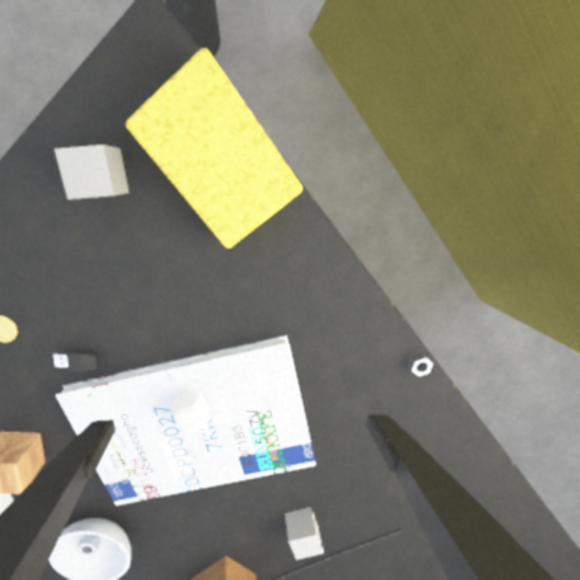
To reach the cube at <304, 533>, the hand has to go right.
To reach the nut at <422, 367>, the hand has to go right.
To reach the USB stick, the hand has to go left.
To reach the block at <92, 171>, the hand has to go left.
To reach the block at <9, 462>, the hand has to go left.
